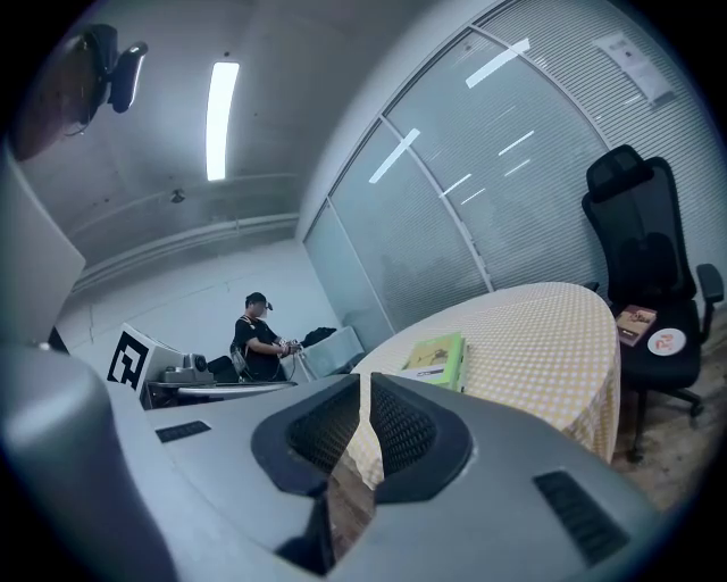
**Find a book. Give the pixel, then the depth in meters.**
(437, 360), 0.40 meters

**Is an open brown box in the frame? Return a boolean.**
false

